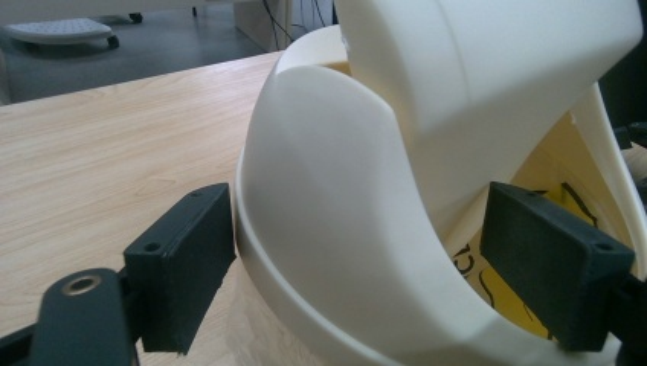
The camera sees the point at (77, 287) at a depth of 0.060 meters.
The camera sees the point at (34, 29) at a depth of 1.422 meters.
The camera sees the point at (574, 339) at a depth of 0.067 meters.
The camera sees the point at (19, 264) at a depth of 0.220 meters.
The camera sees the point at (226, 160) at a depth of 0.310 meters.
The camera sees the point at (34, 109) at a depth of 0.335 meters.
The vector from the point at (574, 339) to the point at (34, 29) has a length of 2.003 meters.
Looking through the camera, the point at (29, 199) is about 0.257 meters away.
